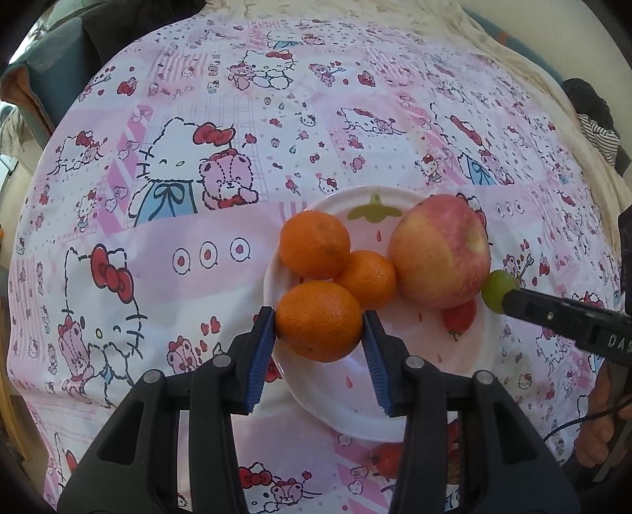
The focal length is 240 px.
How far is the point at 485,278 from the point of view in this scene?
141 millimetres

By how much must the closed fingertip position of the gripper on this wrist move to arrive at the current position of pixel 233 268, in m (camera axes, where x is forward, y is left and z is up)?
(0.028, 0.057, 0.025)

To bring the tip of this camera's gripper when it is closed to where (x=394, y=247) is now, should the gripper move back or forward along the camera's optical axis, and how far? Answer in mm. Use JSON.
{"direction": "forward", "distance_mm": 29}

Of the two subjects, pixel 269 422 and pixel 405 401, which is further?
pixel 269 422

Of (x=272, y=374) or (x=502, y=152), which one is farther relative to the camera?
(x=502, y=152)

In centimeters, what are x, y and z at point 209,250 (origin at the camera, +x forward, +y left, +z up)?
(15.8, 7.5, 0.3)

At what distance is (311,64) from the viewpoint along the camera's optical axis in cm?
27.0

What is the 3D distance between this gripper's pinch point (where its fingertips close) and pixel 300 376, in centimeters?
4.0

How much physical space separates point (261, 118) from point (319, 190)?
10.6 cm

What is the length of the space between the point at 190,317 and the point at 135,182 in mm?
125

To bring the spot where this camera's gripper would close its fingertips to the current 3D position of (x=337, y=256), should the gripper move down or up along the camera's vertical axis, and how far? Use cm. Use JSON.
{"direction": "up", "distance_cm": 3.4}

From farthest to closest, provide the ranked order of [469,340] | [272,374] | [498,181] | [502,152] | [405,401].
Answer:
[502,152], [498,181], [469,340], [272,374], [405,401]

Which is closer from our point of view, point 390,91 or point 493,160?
point 493,160

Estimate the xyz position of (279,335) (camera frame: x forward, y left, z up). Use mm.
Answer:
(110, 18, -39)

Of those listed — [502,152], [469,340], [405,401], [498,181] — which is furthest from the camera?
[502,152]

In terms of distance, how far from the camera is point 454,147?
0.236m

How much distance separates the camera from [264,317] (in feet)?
0.348

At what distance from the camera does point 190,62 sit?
9.00 inches

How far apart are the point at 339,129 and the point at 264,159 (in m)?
0.087

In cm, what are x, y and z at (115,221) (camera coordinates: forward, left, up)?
(13.7, 15.5, 2.5)

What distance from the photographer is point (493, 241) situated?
21.0 centimetres

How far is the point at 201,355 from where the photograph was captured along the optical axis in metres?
0.142

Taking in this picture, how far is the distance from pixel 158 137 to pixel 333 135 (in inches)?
6.91

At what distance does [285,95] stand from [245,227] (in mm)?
177

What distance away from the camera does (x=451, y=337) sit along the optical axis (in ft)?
0.581

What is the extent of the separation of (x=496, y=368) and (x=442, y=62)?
59.2 cm

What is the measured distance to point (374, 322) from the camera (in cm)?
10.5
